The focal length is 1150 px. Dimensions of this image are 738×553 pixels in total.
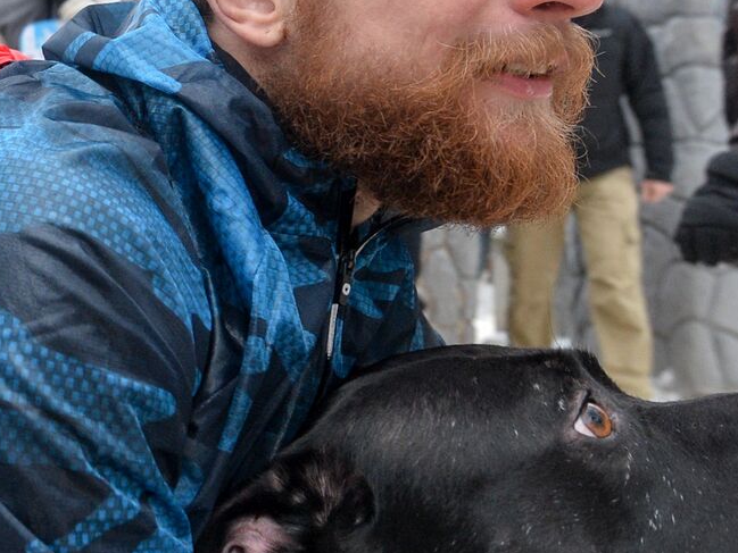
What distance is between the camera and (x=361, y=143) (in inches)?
56.0

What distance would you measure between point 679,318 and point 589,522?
5.08 m

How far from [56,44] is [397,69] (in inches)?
17.1

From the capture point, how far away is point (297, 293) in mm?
1358

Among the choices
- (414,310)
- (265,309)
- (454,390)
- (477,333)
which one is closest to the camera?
(265,309)

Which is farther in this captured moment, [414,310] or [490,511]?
[414,310]

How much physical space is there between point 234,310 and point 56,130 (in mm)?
279

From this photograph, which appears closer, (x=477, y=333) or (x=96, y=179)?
(x=96, y=179)

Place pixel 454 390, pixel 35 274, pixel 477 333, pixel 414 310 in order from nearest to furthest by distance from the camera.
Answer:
pixel 35 274 → pixel 454 390 → pixel 414 310 → pixel 477 333

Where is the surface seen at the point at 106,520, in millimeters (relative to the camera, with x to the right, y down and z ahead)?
(-241, 225, 1042)

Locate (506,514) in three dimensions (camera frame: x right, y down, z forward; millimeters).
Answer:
(164, 289, 1430)

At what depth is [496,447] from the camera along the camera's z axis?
1.45 meters

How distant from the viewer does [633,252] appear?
5619 millimetres

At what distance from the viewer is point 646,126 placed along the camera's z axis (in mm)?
5651

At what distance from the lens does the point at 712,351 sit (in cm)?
625

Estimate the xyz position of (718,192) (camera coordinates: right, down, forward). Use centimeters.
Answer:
(91, -22, 314)

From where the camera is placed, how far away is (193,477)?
1242mm

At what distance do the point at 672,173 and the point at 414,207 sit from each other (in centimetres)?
470

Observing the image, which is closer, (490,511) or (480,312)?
(490,511)

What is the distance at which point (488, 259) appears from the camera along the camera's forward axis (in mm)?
9599

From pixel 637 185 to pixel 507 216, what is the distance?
5.09m

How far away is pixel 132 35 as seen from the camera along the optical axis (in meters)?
1.33

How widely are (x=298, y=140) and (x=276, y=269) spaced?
0.73ft
